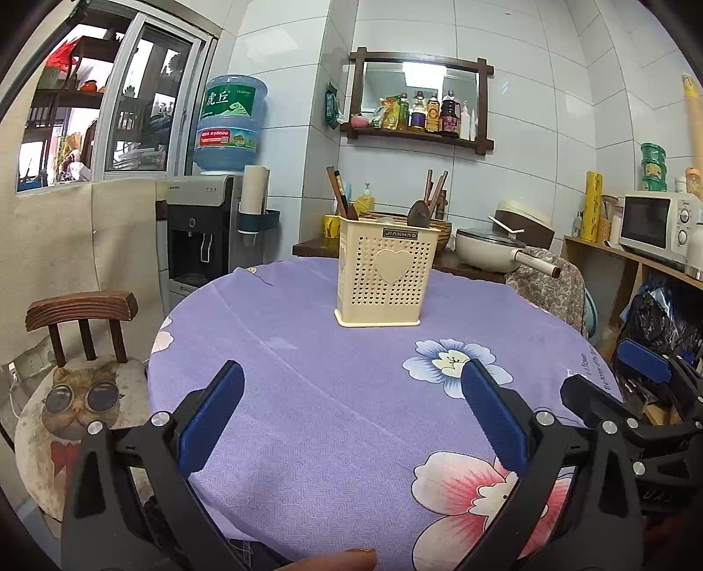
Q1. How far does the spot at pixel (x=359, y=108) lie from the point of view of this shot? Reply in plain English.
A1. 47.3 inches, roughly.

Q2. How far does the spot at pixel (x=492, y=355) lie from the point of view of this shot? Reply in plain English.
A2. 13.1 inches, roughly.

Q3. How far does the spot at pixel (x=505, y=165) lie from the point of view of this shot? Reply in plain English.
A3. 44.1 inches, roughly.

Q4. How far does the spot at pixel (x=301, y=431) lie from the point of view of this shot? Reply in plain English.
A4. 7.7 inches, roughly.

Q5. How far does the spot at pixel (x=500, y=174) lie from the point of view of this shot? Reply in plain English.
A5. 45.0 inches, roughly.

Q6. How far does the spot at pixel (x=436, y=474) lie from the point of view of this shot? Reply in plain English.
A6. 6.3 inches, roughly.

